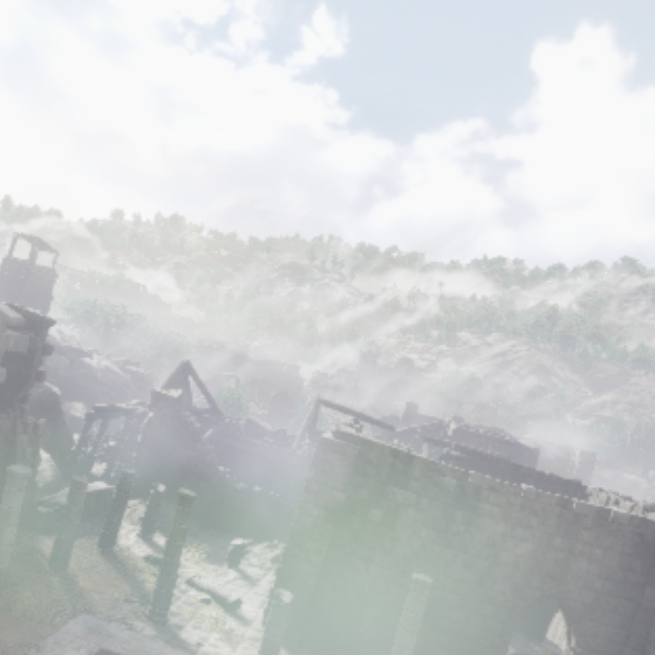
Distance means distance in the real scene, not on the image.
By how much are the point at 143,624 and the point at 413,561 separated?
8.38 m

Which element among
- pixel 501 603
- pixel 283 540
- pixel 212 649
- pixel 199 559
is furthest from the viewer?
pixel 283 540

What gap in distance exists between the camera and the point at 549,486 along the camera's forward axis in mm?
29666

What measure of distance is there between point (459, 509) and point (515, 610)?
3.30 metres

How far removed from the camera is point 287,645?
20206 millimetres

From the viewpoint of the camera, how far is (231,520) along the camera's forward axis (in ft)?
103

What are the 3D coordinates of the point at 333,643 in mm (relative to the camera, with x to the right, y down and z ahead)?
(139, 10131, 20794)

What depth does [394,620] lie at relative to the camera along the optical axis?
2059cm

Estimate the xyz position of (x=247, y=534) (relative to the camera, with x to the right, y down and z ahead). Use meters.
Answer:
(-3.88, 10.03, 31.13)

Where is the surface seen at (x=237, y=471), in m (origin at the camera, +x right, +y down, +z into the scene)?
(-5.28, 8.45, 37.61)

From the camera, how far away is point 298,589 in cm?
2078

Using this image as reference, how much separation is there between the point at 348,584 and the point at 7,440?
38.1 ft

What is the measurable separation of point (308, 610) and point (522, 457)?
123 ft

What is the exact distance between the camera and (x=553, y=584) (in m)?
20.2

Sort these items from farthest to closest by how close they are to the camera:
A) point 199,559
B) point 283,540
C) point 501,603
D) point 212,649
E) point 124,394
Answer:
point 124,394
point 283,540
point 199,559
point 501,603
point 212,649

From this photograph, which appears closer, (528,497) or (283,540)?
(528,497)

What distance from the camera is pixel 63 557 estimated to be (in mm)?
19180

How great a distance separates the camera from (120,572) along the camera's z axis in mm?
21302

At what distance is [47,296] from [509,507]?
50073 mm

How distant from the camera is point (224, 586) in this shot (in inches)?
924

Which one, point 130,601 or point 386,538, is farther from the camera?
point 386,538

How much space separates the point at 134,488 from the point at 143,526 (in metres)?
4.35

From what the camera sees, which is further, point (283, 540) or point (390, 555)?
point (283, 540)
